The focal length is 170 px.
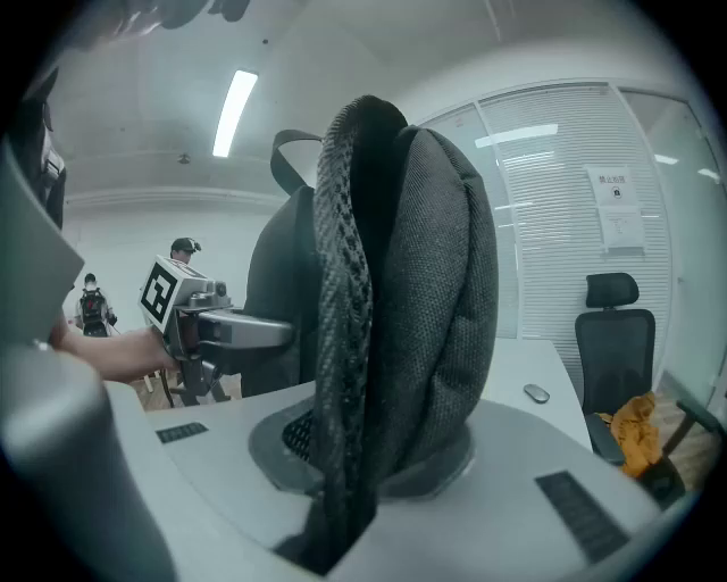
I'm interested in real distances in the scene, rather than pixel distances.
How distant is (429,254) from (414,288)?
1.8 cm

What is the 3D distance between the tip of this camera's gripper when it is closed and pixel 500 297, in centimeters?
114.1

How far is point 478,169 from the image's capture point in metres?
0.858

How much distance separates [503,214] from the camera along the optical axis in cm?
81.2

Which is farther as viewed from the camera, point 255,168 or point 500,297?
point 255,168

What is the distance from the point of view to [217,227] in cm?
239.1

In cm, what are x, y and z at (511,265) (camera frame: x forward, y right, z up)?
(82.3, 86.6, 13.7)

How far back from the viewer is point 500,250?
2.825 ft

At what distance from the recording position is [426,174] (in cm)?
8.3

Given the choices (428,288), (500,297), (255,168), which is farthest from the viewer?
(255,168)

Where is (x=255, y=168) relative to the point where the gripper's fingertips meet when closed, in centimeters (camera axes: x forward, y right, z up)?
(220.2, -187.5, 212.0)

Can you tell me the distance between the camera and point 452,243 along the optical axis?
0.262ft

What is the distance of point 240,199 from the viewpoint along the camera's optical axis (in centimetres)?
243.0

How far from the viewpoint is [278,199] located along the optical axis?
2.808m

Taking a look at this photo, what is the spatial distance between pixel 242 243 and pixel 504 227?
357.0cm

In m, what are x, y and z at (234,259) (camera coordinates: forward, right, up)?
(2.574, -2.273, 0.507)

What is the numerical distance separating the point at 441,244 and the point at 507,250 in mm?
1124

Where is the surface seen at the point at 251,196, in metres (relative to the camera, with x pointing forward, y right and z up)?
(2.522, -2.006, 1.651)

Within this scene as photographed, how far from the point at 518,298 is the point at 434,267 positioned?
3.722ft

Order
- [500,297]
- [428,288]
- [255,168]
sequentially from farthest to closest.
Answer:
[255,168]
[500,297]
[428,288]

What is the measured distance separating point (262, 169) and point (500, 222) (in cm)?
346.1

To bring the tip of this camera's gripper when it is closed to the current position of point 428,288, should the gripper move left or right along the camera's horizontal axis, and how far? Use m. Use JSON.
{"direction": "right", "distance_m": 0.037}

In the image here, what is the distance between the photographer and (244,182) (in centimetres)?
238.5
